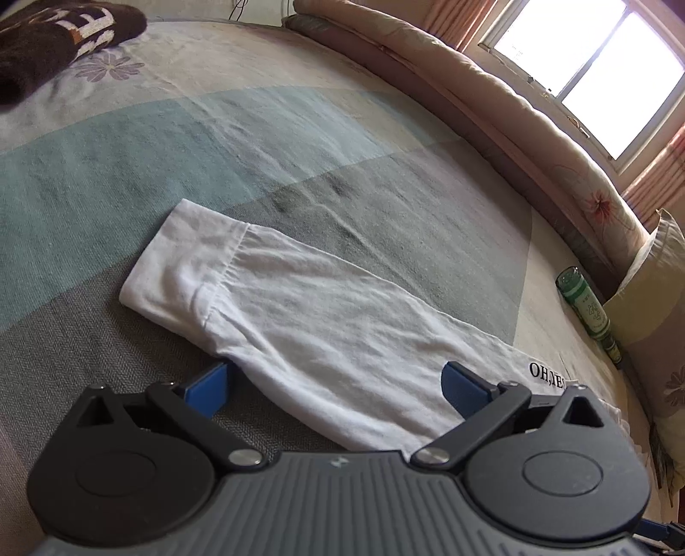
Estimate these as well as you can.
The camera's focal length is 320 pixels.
which is nearer, the spot at (364, 115) or the spot at (98, 116)
The spot at (98, 116).
which is nearer, the spot at (226, 325) or the spot at (391, 377)
The spot at (226, 325).
how far the spot at (98, 116) from the spot at (395, 375)
33.3 centimetres.
Checking: how far is the spot at (78, 163) from my camera right now?
16.5 centimetres.
So how far away from us is the spot at (103, 211) in this picture?
15.9 centimetres.
Is the spot at (395, 375) nearer than 30 centimetres to the camera or not? Write 1 for yes and 0 for no.
1
